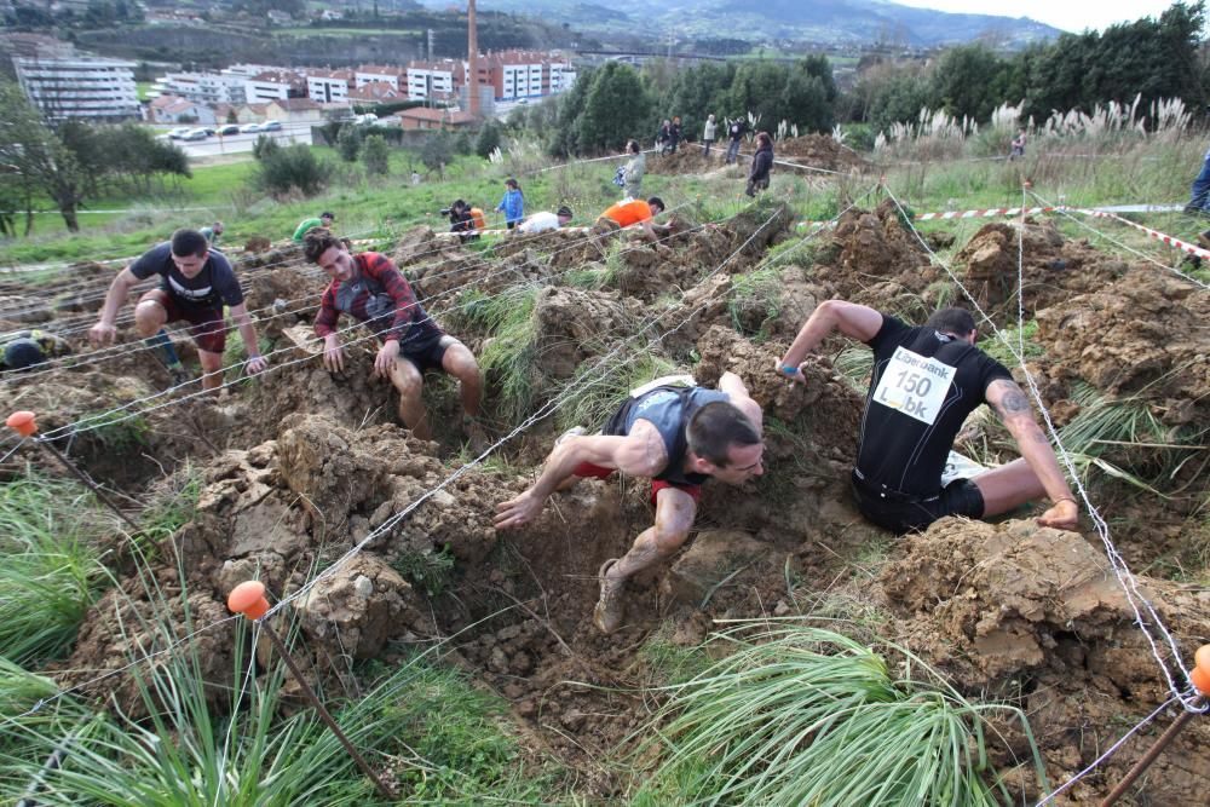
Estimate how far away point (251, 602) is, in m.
1.526
